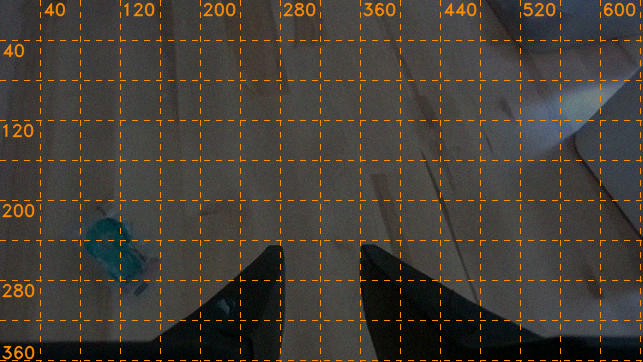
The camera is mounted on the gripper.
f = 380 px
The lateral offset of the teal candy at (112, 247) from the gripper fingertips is 12.2 cm to the left.
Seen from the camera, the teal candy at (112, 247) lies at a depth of 22.6 cm.
